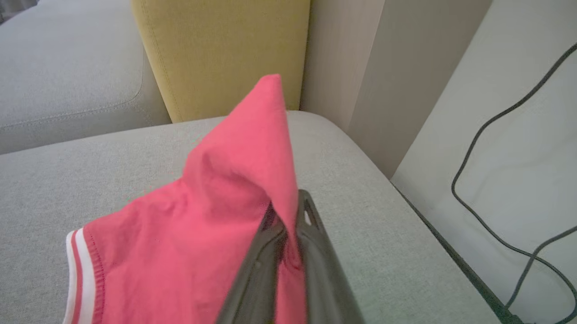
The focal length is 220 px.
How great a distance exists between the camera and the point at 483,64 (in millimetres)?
403

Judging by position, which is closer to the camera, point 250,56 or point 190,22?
point 190,22

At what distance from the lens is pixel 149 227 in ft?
0.600

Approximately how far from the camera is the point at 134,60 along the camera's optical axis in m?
0.576

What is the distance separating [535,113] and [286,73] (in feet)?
1.471

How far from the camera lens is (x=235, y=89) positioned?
0.452 meters

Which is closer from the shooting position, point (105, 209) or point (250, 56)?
point (105, 209)

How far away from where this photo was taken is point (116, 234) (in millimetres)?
176

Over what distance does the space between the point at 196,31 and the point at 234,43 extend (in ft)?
0.209

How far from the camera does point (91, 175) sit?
0.855ft

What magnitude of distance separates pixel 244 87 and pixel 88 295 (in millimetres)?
411

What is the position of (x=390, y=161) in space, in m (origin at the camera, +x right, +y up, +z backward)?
(0.277, 0.051, -0.602)

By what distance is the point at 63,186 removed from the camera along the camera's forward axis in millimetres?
246

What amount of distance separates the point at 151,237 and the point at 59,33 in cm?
88.1

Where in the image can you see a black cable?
(510, 110)

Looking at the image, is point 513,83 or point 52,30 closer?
point 513,83

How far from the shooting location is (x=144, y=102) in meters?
0.491

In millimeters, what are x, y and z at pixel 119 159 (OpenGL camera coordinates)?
(-222, 27, -286)
